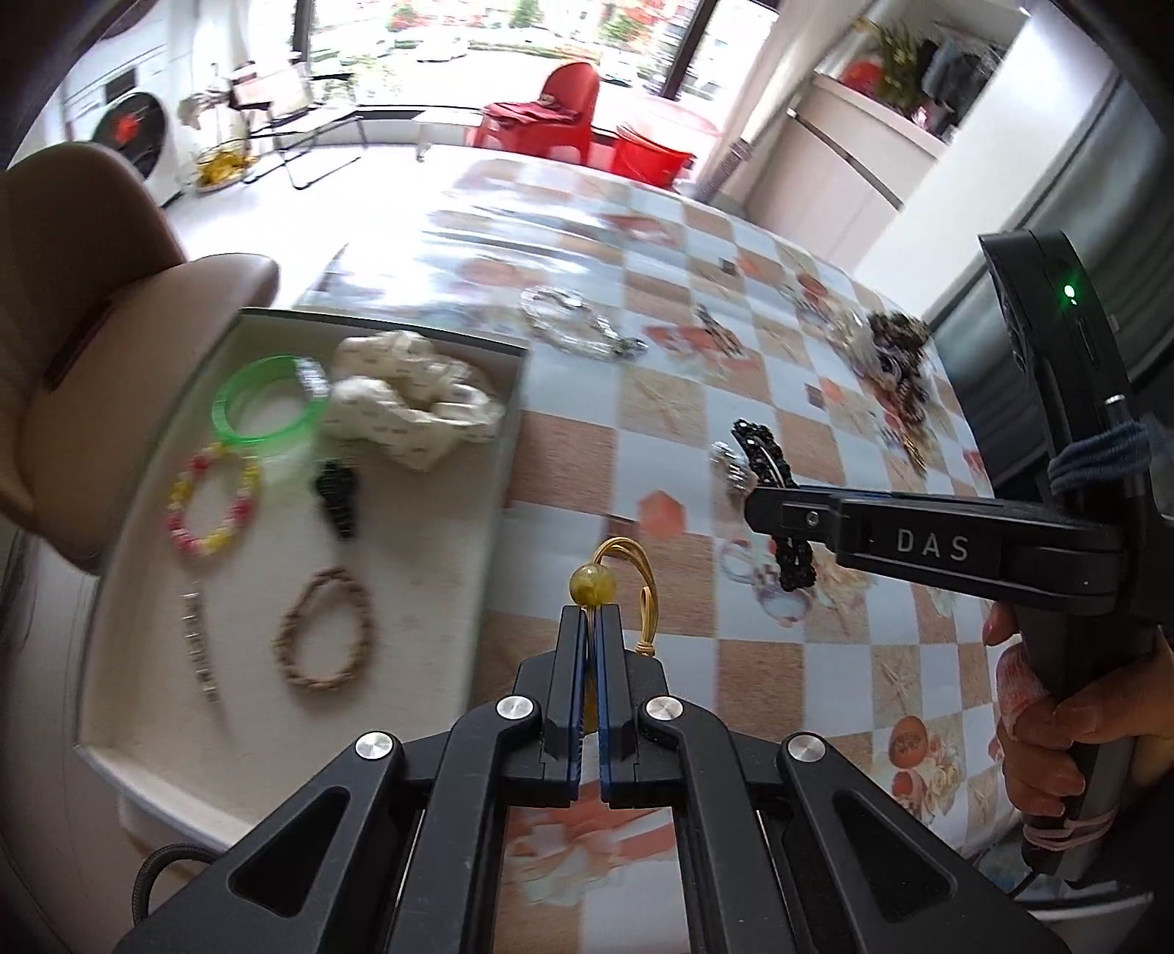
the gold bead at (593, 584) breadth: 0.014 m
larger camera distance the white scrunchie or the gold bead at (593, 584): the white scrunchie
